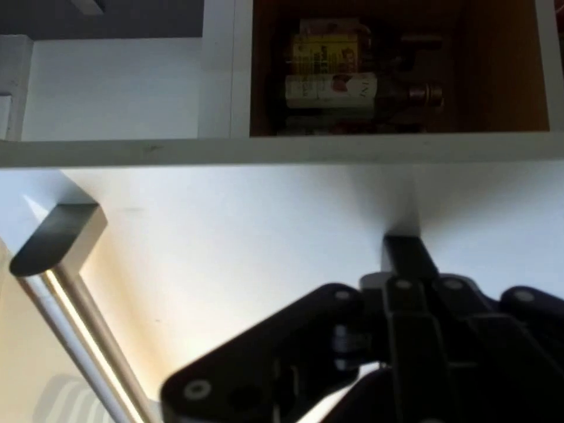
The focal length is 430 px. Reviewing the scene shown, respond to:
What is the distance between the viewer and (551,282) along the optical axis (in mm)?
169

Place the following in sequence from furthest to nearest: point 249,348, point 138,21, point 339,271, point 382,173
point 138,21 → point 339,271 → point 382,173 → point 249,348

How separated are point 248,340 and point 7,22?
0.88 metres

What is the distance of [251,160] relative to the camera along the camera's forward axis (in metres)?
0.15

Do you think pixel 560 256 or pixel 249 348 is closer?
pixel 249 348

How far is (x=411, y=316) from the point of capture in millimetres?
100

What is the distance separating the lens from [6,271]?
29.27 inches

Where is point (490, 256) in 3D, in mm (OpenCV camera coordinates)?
(83, 18, 164)

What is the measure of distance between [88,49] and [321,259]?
802 mm

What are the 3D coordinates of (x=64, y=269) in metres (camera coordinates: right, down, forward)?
(-0.072, 0.019, 0.150)

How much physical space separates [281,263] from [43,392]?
0.68 m

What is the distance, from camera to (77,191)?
0.543 feet

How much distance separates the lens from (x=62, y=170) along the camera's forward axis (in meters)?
0.16

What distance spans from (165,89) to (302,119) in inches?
13.83

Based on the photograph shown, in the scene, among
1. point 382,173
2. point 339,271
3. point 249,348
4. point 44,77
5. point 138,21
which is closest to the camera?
point 249,348

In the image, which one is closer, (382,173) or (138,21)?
(382,173)

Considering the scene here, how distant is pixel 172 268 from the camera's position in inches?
7.30

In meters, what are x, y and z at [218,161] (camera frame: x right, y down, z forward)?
(-0.022, -0.017, 0.152)

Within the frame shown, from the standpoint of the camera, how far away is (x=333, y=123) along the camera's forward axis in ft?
1.78

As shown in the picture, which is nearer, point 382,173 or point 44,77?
point 382,173

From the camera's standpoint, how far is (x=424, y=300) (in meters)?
0.11

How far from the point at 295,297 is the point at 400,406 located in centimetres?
11.8

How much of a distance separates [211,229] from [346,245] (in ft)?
0.17
